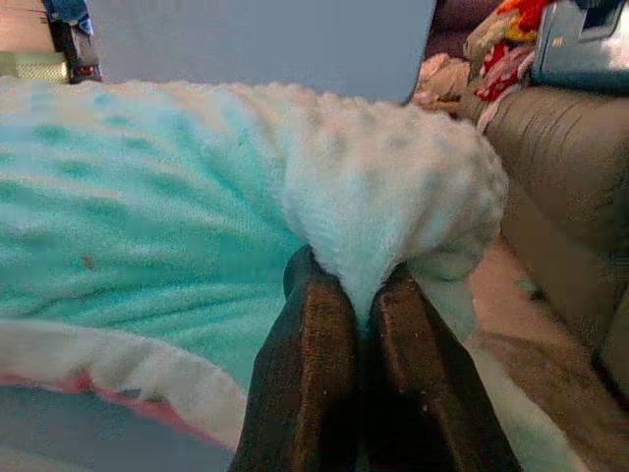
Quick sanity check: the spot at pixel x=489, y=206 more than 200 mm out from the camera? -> No.
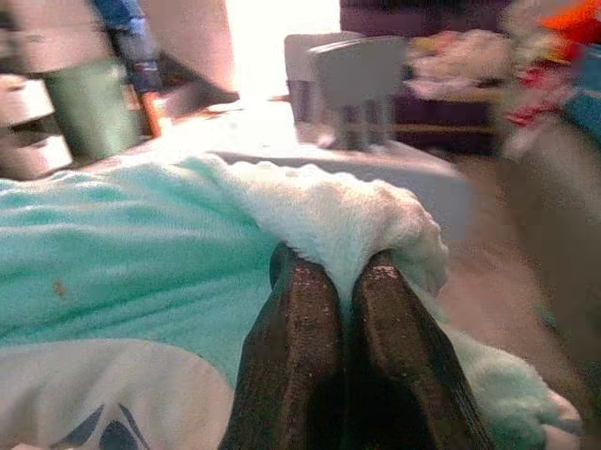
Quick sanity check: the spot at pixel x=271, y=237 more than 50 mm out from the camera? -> Yes.
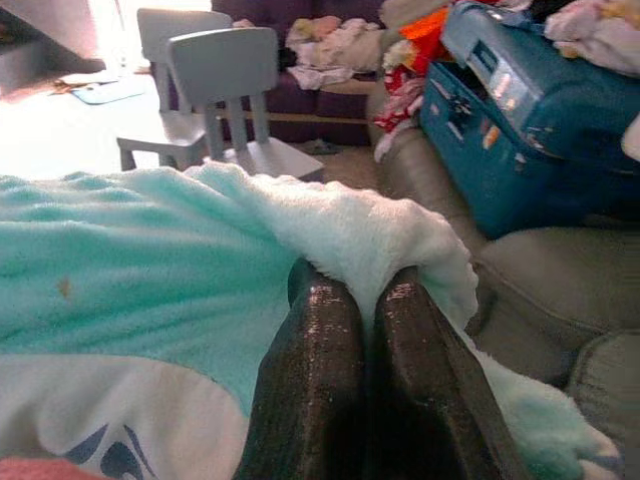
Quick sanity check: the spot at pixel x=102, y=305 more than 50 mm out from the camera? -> Yes.
